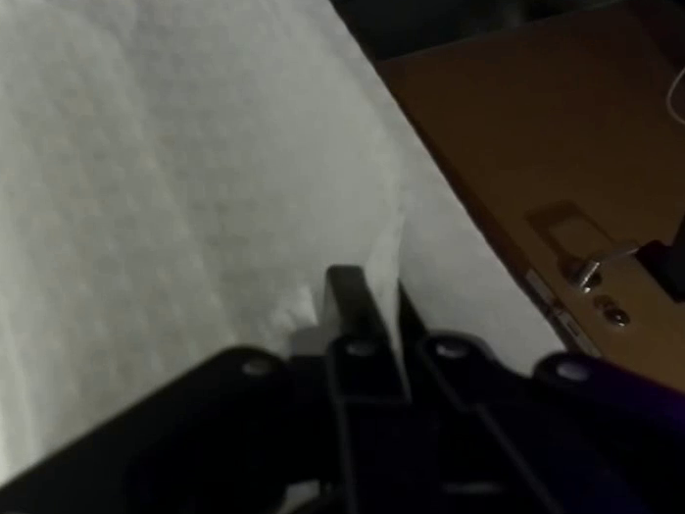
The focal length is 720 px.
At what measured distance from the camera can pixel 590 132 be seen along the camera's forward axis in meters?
1.624

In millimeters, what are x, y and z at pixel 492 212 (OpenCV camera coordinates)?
(293, -90, 1491)

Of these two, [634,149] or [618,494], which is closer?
[618,494]

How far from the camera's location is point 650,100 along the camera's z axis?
169.2 cm

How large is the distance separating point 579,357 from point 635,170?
5.158ft

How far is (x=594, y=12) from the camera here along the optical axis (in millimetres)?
1832

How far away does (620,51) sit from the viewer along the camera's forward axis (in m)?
1.765

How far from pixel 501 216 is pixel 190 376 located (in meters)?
1.417

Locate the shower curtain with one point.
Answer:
[136, 170]

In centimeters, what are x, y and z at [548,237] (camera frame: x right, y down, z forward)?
(39.4, -3.8, 147.6)

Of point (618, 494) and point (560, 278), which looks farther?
point (560, 278)

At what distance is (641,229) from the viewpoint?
151.8 cm

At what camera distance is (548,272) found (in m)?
1.442

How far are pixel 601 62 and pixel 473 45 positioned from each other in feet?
0.939

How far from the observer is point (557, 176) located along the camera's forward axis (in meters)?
1.554

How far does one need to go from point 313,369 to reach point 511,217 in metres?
1.406

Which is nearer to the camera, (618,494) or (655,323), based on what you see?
(618,494)

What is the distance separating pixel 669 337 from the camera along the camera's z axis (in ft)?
4.735
